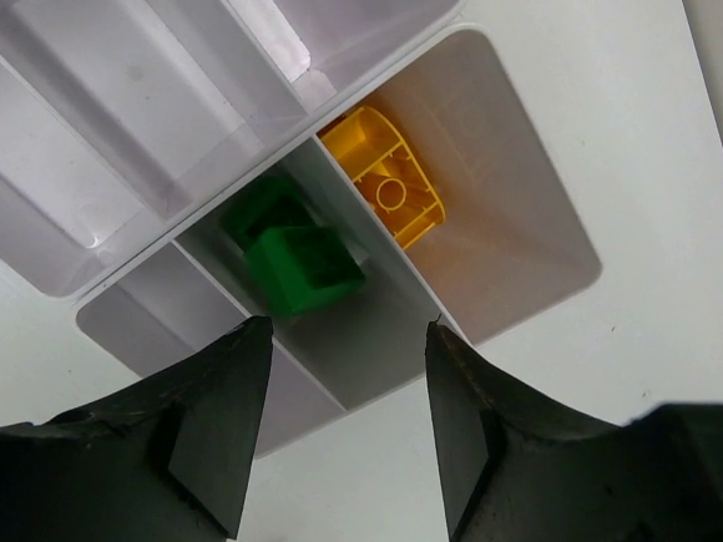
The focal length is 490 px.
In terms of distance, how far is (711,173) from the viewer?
359mm

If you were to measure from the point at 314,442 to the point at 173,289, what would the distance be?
0.417 ft

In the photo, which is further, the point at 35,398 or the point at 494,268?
the point at 35,398

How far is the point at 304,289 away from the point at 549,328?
0.752ft

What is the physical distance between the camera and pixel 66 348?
232 mm

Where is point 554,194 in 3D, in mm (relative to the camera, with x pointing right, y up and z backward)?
(59, 23, -151)

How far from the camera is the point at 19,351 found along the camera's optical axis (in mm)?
225

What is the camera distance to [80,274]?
0.18 meters

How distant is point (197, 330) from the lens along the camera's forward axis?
9.83 inches

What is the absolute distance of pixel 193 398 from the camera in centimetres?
8.7

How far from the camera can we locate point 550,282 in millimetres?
170

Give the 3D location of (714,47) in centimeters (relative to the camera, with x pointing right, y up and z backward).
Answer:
(23.1, 14.6, -31.6)

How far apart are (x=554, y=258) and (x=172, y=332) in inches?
7.15

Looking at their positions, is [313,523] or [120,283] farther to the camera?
[313,523]

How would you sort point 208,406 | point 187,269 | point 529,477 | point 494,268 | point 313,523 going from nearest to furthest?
point 529,477
point 208,406
point 494,268
point 187,269
point 313,523

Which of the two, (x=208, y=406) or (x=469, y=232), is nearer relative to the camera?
(x=208, y=406)

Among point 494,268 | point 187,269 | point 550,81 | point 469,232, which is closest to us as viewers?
point 494,268

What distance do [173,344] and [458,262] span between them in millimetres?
144

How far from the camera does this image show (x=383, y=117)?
19.4 centimetres

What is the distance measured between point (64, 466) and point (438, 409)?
0.09 meters

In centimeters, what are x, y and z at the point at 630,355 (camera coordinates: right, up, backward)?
(21.1, -6.7, -38.0)

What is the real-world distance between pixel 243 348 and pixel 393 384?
77 millimetres

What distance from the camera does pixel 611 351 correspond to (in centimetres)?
37.1
